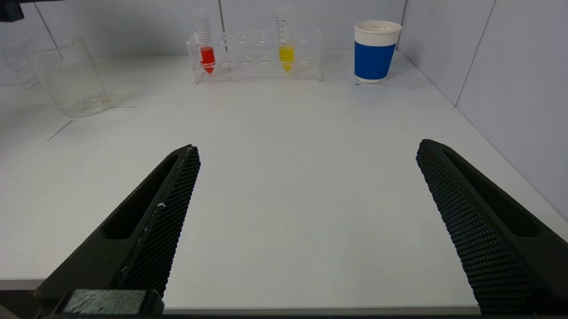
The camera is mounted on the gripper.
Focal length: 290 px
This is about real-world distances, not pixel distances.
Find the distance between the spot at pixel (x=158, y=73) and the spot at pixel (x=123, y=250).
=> Estimated: 23.7 in.
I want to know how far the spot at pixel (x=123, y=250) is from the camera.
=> Somewhere near 2.9 in.
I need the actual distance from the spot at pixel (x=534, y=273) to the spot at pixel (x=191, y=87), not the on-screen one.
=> Looks like 21.4 in.
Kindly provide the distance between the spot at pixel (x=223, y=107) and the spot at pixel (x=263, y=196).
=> approx 8.5 in
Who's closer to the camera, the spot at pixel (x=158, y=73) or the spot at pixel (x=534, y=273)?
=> the spot at pixel (x=534, y=273)
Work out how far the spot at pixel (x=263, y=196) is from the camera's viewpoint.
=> 12.1 in from the camera.
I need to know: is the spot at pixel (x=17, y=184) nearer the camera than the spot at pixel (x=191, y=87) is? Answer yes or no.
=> yes
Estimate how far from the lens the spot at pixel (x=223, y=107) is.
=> Estimated at 18.3 in.
